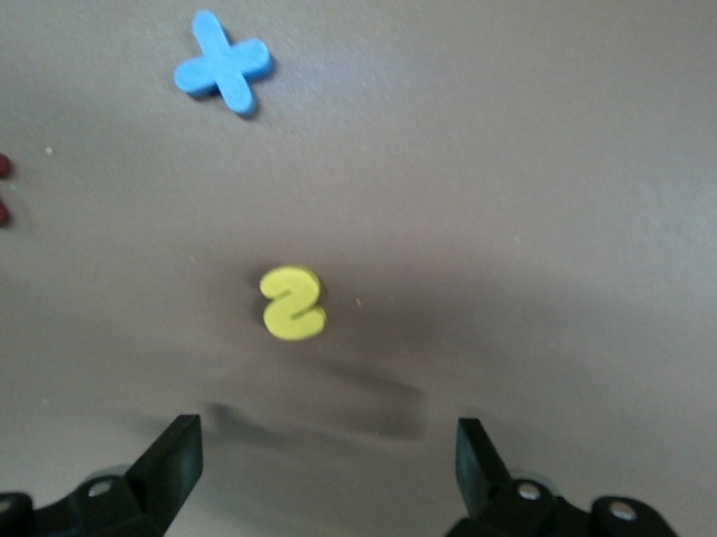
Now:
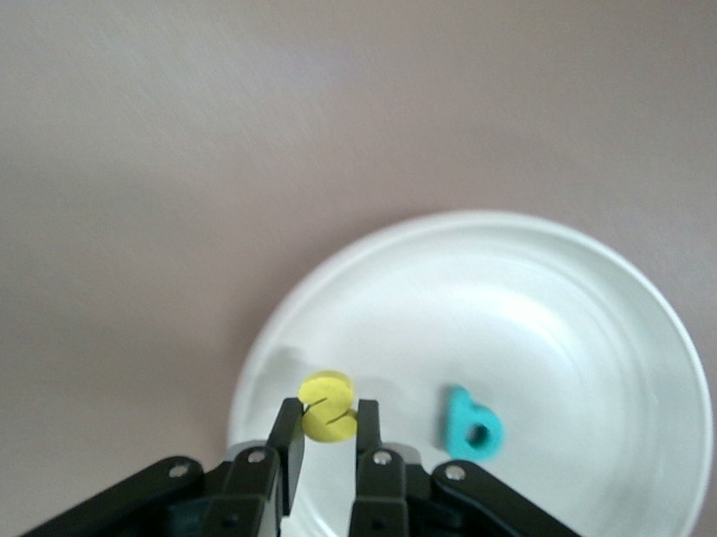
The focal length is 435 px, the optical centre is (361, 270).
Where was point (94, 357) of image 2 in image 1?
out of view
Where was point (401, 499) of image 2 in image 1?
on the gripper
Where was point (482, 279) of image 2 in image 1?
out of view
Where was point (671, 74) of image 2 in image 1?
out of view
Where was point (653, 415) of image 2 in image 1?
out of view
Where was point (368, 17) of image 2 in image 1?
out of view
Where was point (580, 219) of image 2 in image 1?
out of view
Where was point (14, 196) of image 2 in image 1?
[658, 400]
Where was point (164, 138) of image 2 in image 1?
out of view
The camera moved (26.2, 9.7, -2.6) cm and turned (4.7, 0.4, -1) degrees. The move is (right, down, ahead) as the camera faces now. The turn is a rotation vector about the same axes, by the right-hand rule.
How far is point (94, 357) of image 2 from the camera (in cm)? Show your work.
Same point in image 1: out of view, so can't triangulate
Depth ≈ 19.4 cm
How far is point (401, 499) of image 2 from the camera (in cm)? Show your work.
Same point in image 1: it moves with the camera, so can't triangulate
Depth ≈ 9.8 cm
